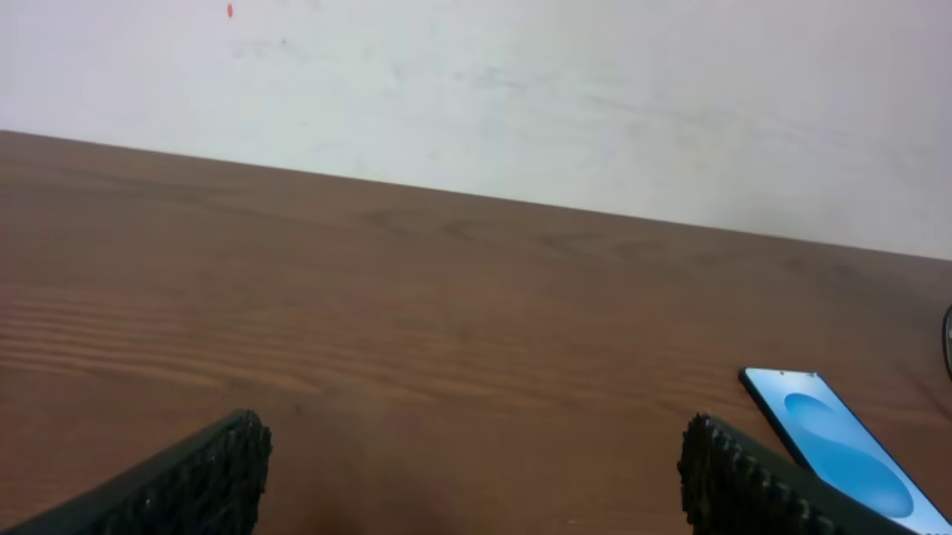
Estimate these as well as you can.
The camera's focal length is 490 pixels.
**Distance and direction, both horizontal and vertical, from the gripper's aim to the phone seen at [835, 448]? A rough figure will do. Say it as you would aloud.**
right by twenty-five centimetres; down by nineteen centimetres

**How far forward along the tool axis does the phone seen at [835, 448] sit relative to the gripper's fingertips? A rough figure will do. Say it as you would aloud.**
eighteen centimetres

